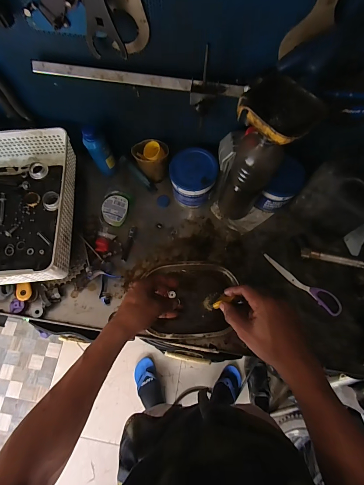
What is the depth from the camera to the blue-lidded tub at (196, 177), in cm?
63.0
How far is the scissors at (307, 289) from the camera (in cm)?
58.7
